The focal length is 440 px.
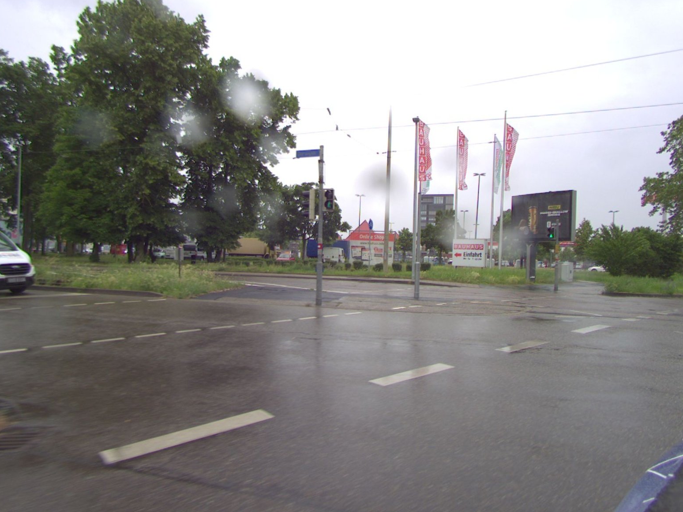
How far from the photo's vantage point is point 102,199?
3491cm

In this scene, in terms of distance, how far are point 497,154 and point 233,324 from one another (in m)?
36.2

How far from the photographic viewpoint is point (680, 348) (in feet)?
24.8

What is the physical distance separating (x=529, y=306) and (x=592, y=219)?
5054 centimetres

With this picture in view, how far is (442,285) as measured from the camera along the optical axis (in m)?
21.8

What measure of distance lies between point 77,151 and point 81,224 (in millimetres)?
8654

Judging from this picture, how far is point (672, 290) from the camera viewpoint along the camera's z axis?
21604 millimetres

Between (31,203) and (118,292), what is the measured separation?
37.6 metres

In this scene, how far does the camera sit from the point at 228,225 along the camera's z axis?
40.3 meters

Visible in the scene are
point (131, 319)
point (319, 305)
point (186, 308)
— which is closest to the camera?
point (131, 319)

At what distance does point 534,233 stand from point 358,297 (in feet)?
58.2

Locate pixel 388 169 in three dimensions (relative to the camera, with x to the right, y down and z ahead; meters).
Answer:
(2.87, -5.11, 27.15)

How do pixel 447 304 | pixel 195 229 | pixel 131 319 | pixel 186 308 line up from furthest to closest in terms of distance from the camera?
pixel 195 229
pixel 447 304
pixel 186 308
pixel 131 319

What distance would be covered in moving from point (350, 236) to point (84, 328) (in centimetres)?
2836

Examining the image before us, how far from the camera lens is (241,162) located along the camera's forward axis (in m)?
38.1

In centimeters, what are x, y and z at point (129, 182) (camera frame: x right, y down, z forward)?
(-1625, -539, 3239)

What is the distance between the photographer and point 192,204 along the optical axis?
39.4 meters

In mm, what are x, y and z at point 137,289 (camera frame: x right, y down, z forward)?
(-6435, 1006, 13389)

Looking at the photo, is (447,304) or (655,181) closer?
(447,304)

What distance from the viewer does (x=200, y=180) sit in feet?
134

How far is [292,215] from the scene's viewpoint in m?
43.9

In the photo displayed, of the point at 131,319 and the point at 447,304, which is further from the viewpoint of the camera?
the point at 447,304

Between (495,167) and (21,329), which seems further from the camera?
(495,167)
